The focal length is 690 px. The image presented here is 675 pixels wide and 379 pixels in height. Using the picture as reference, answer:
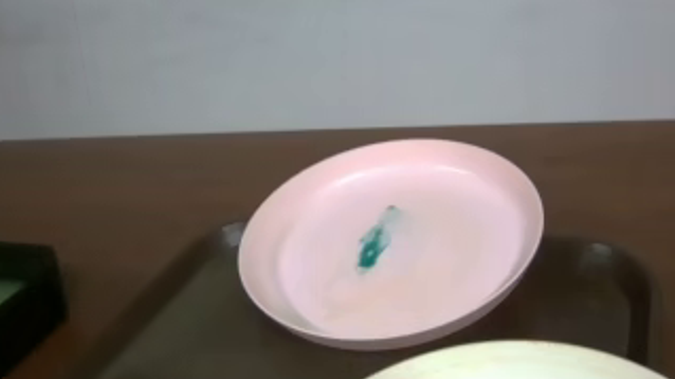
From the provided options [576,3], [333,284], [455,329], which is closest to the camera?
[455,329]

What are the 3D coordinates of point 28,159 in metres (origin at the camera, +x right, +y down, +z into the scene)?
(-0.331, -0.031, 0.734)

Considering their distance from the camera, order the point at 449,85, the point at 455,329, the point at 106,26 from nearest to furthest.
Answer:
the point at 455,329, the point at 449,85, the point at 106,26

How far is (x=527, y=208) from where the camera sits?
1.374 feet

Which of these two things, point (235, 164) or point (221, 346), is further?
point (235, 164)

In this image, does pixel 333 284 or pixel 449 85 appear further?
pixel 449 85

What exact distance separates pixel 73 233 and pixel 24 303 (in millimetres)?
152

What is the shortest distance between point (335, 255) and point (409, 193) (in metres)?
0.073

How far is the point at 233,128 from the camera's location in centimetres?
71.2

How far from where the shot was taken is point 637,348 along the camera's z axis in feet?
1.113

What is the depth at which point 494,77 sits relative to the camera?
60.9 centimetres

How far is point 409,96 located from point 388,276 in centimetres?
26.3

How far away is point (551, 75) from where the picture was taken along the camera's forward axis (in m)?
0.593

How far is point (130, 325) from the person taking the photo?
1.416ft

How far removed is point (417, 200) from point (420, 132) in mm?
177

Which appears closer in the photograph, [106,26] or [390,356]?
[390,356]

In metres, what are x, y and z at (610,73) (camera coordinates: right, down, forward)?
(0.229, -0.097, 0.578)

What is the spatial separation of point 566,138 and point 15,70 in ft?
1.915

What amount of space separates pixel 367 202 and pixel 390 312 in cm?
11.3

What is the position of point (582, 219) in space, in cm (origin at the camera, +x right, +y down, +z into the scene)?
(16.6, 2.0, 46.2)

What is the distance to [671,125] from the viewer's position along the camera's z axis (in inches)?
22.39

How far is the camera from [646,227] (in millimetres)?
443

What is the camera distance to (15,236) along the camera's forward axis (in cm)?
57.5
